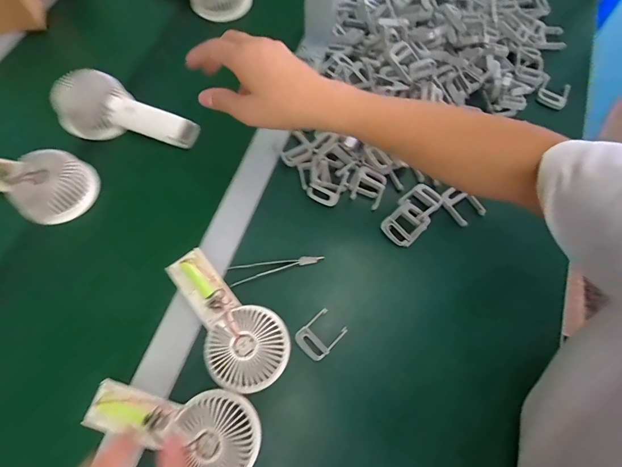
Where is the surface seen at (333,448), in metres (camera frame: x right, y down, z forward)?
(0.033, 0.316, 0.534)

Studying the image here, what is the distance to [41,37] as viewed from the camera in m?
0.561

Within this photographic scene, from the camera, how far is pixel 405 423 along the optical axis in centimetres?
54.2

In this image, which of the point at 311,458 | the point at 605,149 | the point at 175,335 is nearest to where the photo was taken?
the point at 605,149

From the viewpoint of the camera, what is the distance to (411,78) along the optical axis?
1.609ft

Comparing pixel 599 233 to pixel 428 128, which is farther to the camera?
pixel 428 128

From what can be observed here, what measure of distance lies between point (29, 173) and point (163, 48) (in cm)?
35.2

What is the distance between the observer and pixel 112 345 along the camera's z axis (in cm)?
49.6

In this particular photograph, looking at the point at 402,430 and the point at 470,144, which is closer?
the point at 470,144

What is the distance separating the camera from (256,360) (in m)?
0.365

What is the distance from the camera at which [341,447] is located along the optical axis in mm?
535

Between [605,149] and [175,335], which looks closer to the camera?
[605,149]

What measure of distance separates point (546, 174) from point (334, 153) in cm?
24.2

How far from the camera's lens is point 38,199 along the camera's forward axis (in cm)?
43.6

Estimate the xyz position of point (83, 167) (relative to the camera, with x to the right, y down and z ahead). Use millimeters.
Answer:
(-288, -84, 460)

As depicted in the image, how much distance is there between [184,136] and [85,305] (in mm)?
263

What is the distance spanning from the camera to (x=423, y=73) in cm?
50.7

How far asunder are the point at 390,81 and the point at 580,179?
0.293 meters

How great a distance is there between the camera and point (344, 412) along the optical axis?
556mm

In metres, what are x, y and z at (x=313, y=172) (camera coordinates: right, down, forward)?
(0.003, -0.076, 0.455)

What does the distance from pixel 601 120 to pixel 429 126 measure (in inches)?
40.44

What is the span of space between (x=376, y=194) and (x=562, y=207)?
0.214 metres

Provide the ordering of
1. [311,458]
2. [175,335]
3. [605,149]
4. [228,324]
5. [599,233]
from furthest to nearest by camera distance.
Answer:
[311,458] → [175,335] → [228,324] → [605,149] → [599,233]
